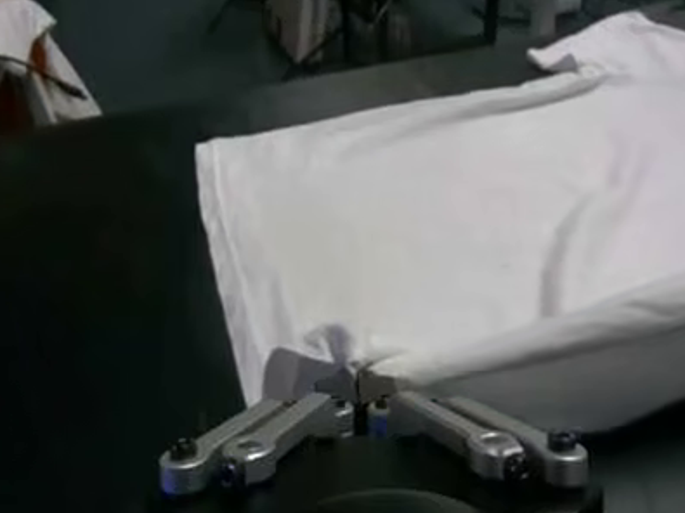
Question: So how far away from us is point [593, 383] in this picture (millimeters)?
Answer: Around 263 mm

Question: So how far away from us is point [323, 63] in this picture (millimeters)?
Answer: Around 2551 mm

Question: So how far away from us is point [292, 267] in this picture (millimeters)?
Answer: Around 365 mm

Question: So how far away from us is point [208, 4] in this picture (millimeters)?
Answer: Around 3523 mm

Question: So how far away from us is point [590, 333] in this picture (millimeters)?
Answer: Around 255 mm

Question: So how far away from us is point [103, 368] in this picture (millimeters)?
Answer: Around 319 mm

